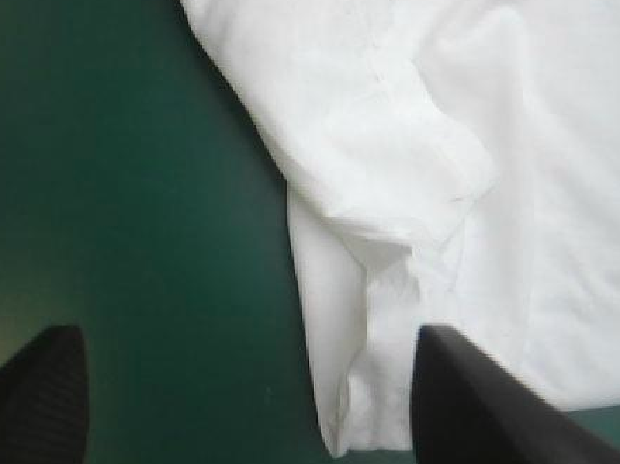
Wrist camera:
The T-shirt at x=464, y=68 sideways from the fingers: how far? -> right by 104 millimeters
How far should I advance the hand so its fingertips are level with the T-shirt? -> 230 millimeters
